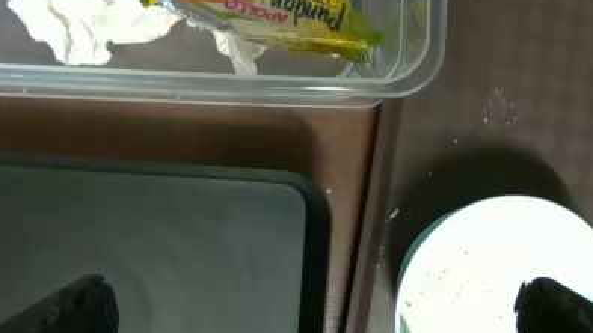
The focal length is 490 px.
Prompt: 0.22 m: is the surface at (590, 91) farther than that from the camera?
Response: Yes.

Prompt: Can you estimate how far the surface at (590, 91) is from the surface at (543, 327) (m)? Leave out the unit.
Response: 0.258

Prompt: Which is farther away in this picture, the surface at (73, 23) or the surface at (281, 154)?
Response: surface at (281, 154)

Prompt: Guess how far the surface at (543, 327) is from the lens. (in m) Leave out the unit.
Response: 0.088

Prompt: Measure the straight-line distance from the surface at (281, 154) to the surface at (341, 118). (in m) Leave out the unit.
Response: 0.041

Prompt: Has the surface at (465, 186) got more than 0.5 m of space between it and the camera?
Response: No.

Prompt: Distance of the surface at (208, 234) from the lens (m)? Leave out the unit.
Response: 0.283

